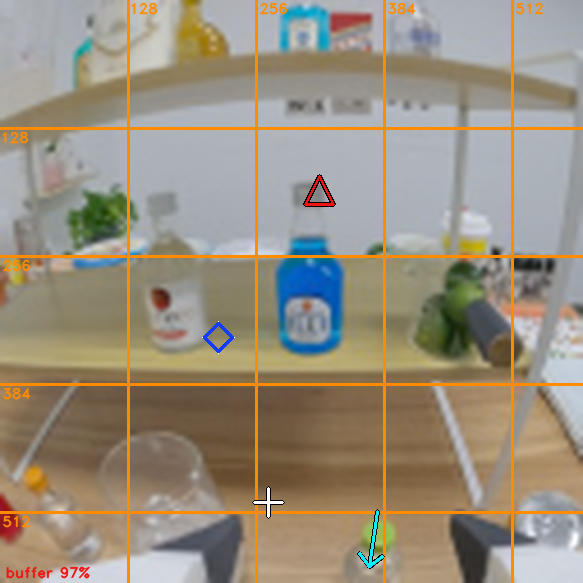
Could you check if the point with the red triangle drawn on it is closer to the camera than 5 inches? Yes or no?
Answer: no
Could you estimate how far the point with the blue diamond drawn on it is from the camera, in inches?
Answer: approx. 10.5 inches
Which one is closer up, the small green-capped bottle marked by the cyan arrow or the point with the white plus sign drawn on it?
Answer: the small green-capped bottle marked by the cyan arrow
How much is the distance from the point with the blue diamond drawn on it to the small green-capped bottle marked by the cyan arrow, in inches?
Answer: approx. 6.9 inches
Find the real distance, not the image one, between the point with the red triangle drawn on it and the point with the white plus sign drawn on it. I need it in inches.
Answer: approx. 10.3 inches
